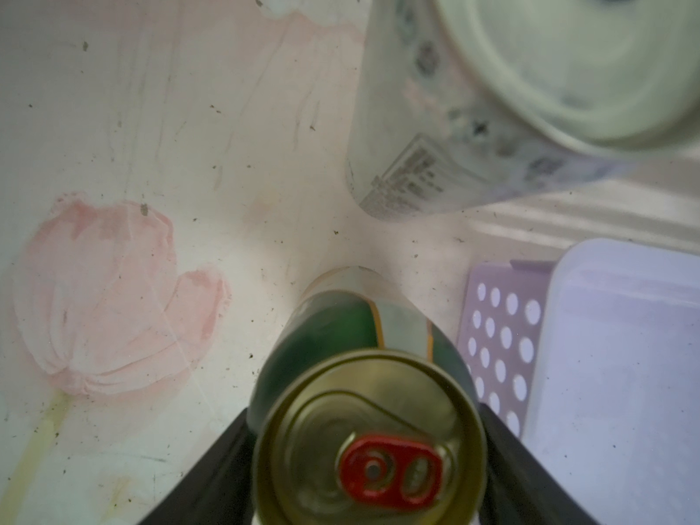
Question: Could you estimate how far the green can at 365,423 is from the fingertips of the gripper?
Answer: 3.3 cm.

